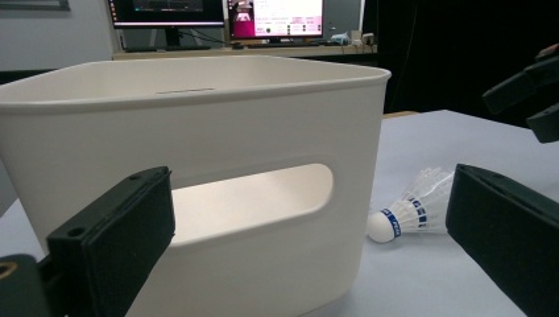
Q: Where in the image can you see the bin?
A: column 198, row 132
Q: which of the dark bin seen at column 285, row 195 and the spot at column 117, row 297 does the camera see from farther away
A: Not visible.
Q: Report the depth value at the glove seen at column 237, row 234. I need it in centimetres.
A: No glove in view.
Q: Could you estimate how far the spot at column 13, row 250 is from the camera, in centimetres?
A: 24.8 cm.
